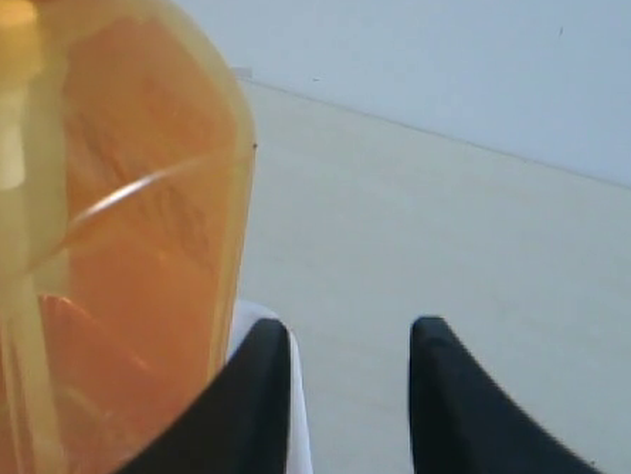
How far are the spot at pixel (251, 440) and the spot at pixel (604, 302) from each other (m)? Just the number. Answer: 0.365
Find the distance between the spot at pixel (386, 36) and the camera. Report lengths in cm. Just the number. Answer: 46.7
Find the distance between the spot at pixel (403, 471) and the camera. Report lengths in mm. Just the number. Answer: 305
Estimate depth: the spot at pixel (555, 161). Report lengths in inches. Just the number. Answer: 19.7
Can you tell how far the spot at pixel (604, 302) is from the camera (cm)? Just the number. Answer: 40.1
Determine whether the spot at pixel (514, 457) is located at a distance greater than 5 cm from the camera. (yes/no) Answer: yes
